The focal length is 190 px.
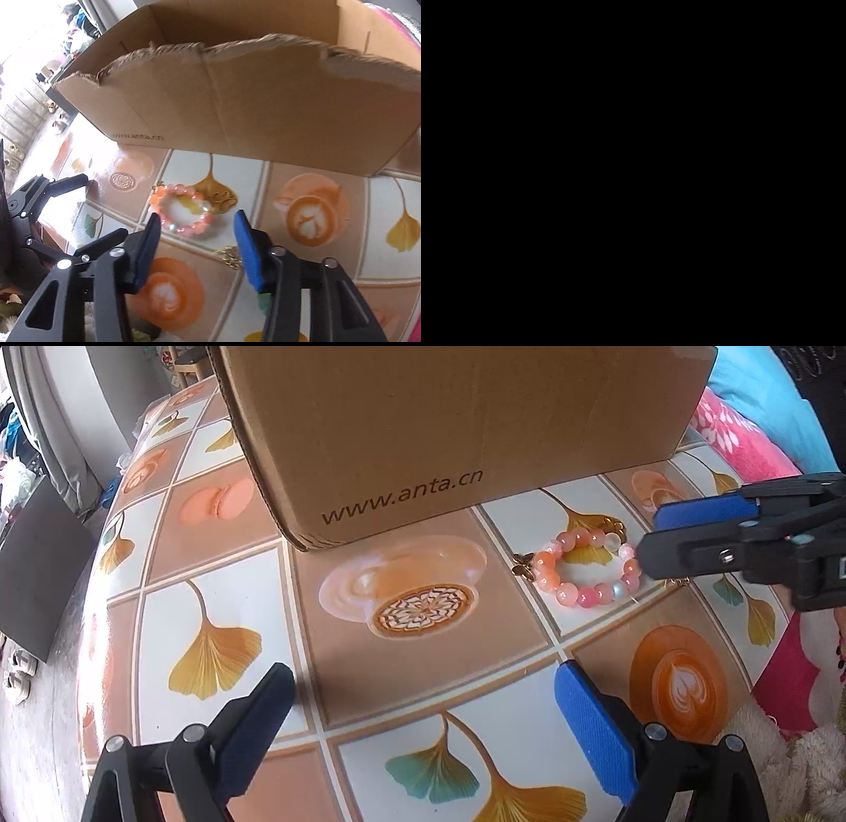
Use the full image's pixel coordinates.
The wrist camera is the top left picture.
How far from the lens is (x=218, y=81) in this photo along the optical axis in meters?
0.090

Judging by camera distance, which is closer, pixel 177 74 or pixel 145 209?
pixel 177 74

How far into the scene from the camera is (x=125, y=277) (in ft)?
0.208

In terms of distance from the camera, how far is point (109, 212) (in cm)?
17.5

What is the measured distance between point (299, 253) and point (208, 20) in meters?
0.322

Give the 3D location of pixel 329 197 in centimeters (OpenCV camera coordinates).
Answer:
(9.9, 2.1, 13.0)

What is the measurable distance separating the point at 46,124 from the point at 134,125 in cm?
226.5

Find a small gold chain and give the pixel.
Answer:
(231, 257)

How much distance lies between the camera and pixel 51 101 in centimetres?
152.4

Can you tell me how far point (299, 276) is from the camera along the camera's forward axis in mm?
61

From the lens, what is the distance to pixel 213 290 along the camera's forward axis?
4.76 inches

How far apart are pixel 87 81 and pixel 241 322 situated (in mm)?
216

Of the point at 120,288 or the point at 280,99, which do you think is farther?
the point at 280,99

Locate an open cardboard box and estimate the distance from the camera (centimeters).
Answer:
(259, 107), 10.2 centimeters

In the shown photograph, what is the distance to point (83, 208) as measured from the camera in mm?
187

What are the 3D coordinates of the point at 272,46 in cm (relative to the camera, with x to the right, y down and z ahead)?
(2.7, -5.2, 6.3)

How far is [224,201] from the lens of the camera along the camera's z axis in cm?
15.2

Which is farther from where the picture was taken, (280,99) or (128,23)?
(128,23)

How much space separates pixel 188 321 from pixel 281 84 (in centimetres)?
17.2

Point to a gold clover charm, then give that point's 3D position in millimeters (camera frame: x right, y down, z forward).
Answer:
(222, 198), at (10, 23, 154)
